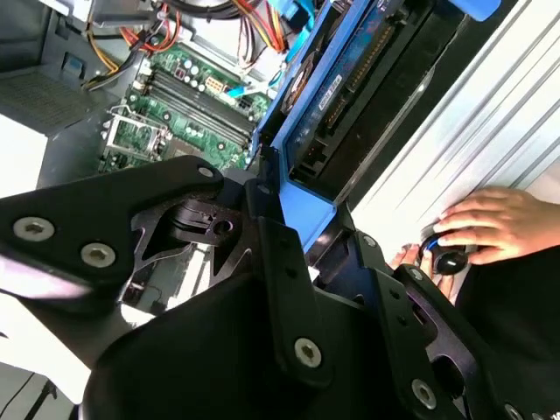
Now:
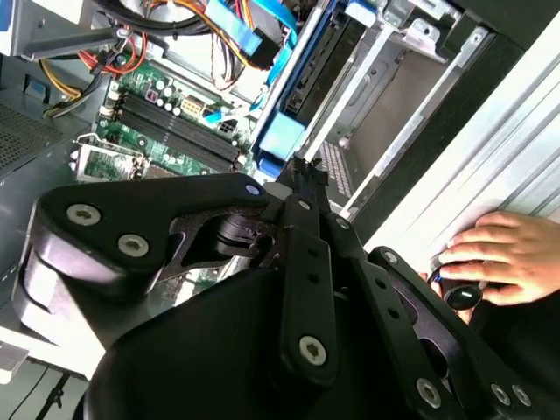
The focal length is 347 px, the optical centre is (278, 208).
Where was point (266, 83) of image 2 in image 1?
[285, 61]
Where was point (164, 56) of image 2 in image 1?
[192, 39]
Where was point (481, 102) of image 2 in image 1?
[463, 68]
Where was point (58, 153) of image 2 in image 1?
[92, 122]
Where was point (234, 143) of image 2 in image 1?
[250, 118]
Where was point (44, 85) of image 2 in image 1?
[81, 62]
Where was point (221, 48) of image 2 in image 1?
[246, 33]
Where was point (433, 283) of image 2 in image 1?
[425, 251]
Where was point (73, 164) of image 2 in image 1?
[104, 133]
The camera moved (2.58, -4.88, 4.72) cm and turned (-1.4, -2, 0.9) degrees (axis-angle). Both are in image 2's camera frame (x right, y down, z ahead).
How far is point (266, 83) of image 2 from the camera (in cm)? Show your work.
Match in image 1: (285, 61)
Lens distortion: small
Corrected for the turn = (285, 61) rotated by (1.4, 2, -0.9) degrees = (295, 51)
Shift in y = 51 - 83 = -32 px
Pixels from centre = 51 - 208 = -157 px
Depth = (focal length * move down - pixels from centre * move ahead) / shift = (347 * (-4.88) - (-157) * 4.72) / (-32) = (-1693.36 - (-741.04)) / (-32) = -952.32 / (-32) = 29.8 cm
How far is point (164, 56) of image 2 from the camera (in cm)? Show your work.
Match in image 1: (192, 39)
Lens distortion: small
Corrected for the turn = (192, 39) rotated by (1.4, 2, -0.9) degrees = (201, 31)
Shift in x = 201 - 164 = 37 px
Pixels from centre = 201 - 278 = -77 px
Depth = (focal length * move right - pixels from centre * move ahead) / shift = (347 * 2.58 - (-77) * 4.72) / 37 = (895.26 - (-363.44)) / 37 = 1258.7 / 37 = 34.0 cm
